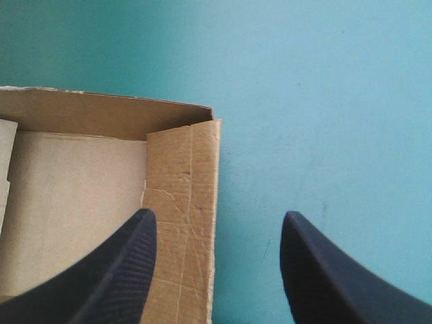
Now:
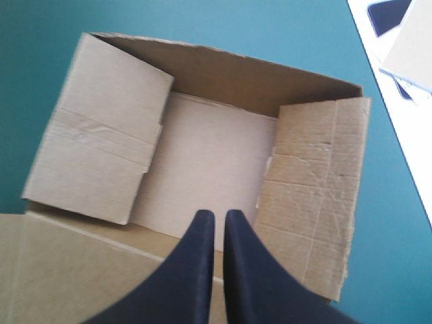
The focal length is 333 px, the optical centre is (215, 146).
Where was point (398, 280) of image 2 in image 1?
out of view
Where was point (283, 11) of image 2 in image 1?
out of view
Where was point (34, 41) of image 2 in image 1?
out of view
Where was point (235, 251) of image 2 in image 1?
on the gripper
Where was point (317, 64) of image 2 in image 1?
out of view
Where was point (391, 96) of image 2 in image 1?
out of view
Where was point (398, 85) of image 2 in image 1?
out of view
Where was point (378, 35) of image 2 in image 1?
out of view
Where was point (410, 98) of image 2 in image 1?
out of view
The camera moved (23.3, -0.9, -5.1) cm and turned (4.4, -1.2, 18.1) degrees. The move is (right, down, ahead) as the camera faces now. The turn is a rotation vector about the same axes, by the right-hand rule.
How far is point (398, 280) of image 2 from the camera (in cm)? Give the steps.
Match in image 1: out of view, so can't triangulate
Depth: about 35.3 cm
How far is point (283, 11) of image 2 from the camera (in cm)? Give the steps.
Match in image 1: out of view, so can't triangulate
Depth: about 44.5 cm
